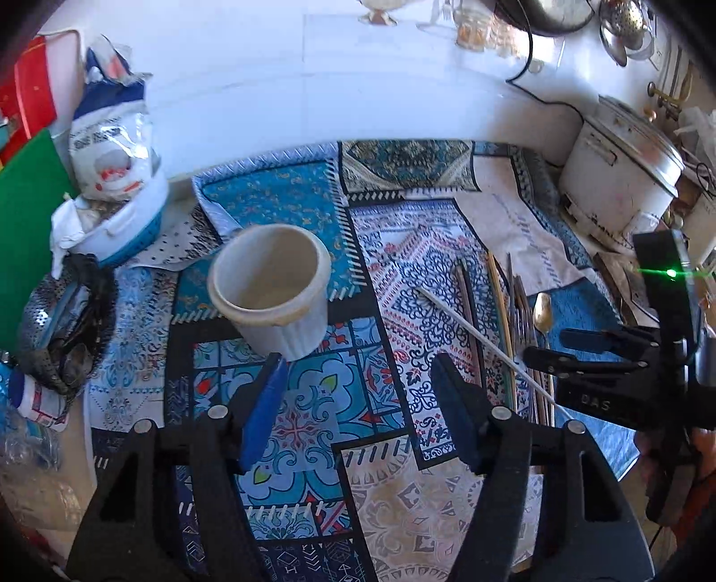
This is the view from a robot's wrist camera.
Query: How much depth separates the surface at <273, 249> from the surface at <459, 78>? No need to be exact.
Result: Approximately 99 millimeters.
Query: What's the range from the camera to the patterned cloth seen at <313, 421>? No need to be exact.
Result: I'd say 211 millimeters.
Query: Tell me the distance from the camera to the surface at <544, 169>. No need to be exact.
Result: The depth is 417 millimeters.
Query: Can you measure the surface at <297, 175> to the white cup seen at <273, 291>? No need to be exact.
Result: My estimate is 256 millimeters.
